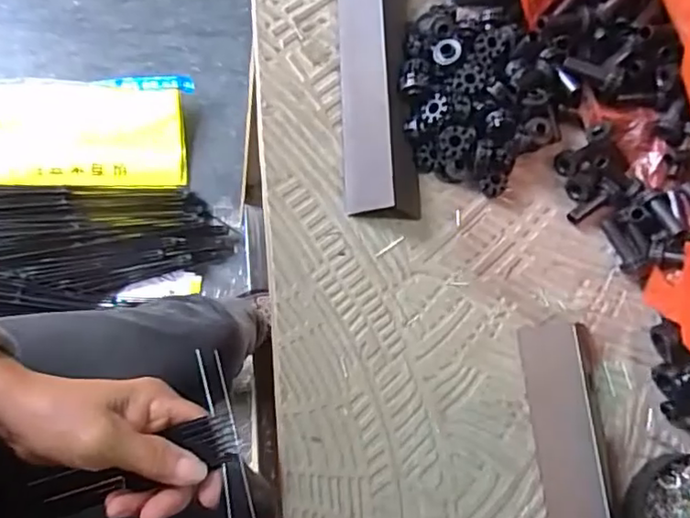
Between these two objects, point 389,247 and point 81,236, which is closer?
point 389,247

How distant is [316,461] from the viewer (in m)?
0.355

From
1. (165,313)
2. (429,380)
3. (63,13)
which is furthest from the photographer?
(63,13)

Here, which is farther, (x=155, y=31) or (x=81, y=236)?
(x=155, y=31)

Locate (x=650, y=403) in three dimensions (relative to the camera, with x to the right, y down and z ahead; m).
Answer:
(0.202, 0.096, 0.410)

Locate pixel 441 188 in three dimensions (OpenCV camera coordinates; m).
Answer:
(0.064, -0.047, 0.409)

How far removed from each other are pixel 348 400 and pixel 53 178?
98.1 cm

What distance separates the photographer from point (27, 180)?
112.4 centimetres

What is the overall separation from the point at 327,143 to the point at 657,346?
256 mm

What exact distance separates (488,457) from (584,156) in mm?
216

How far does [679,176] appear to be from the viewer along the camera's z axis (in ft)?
1.407

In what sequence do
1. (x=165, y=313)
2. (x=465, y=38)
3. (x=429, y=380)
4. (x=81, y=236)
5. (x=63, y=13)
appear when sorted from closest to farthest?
(x=429, y=380) < (x=465, y=38) < (x=165, y=313) < (x=81, y=236) < (x=63, y=13)

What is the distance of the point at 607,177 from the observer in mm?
423

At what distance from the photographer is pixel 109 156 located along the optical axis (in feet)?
3.850

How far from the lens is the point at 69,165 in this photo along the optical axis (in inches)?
45.42

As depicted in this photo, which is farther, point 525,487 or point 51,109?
point 51,109

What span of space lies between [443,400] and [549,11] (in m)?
0.269

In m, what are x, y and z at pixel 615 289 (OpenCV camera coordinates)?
(0.185, 0.021, 0.423)

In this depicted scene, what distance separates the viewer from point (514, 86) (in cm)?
40.8

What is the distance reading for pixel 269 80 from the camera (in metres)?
0.402

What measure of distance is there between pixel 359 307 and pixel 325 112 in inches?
5.22

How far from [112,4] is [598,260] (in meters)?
1.204

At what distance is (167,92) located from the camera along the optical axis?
1.189 metres
